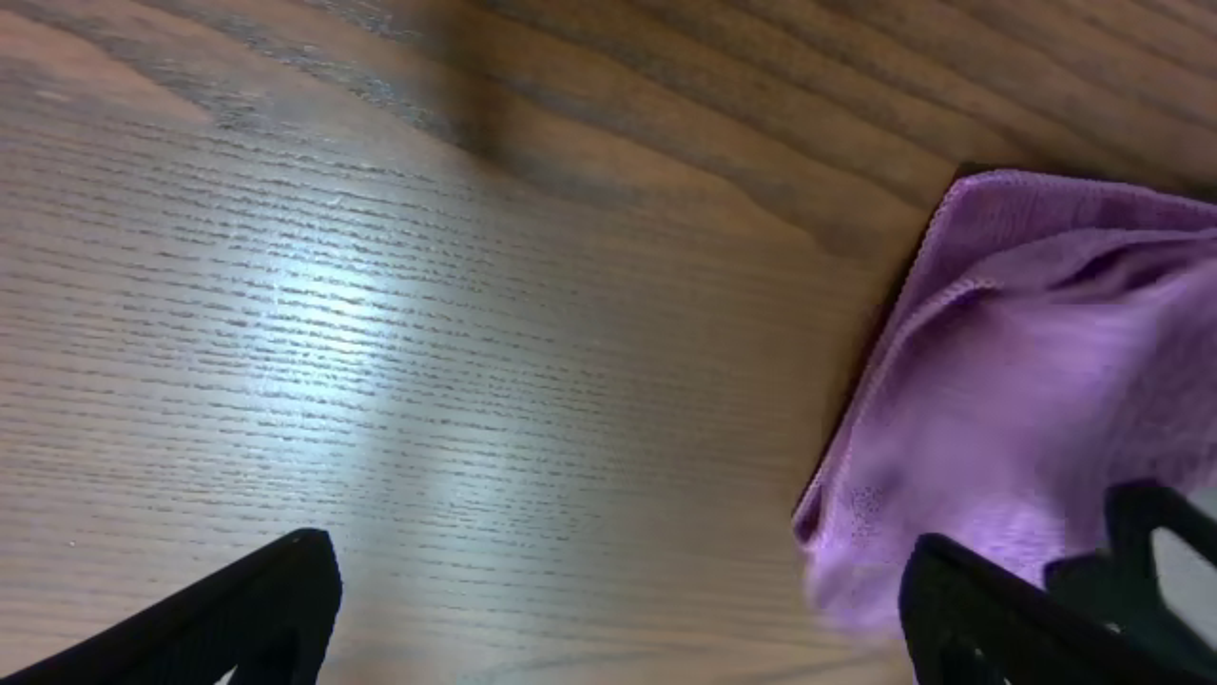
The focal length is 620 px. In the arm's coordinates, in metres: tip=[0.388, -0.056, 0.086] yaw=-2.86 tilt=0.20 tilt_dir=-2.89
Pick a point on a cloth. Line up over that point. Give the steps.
Cloth: pixel (1027, 381)
Spot straight below the gripper: (545, 315)
Gap right in the image ≈ 0.170 m
Gap up in the image ≈ -0.035 m
Image right, in the arm's axes = (cos(yaw), sin(yaw)) = (cos(-2.86), sin(-2.86)) = (-0.961, -0.278)
Image up, in the arm's axes = (-sin(yaw), cos(yaw)) = (0.278, -0.961)
Move = gap right × image right + gap up × image up = 0.170 × (-0.961, -0.278) + (-0.035) × (0.278, -0.961) = (-0.173, -0.014) m
Goal = tip + move = (0.388, -0.056) + (-0.173, -0.014) = (0.215, -0.070) m
Length of the move = √((-0.173)² + (-0.014)²) = 0.174 m
Lined up before the move (within 0.02 m)? 0.174 ≥ 0.02, so no
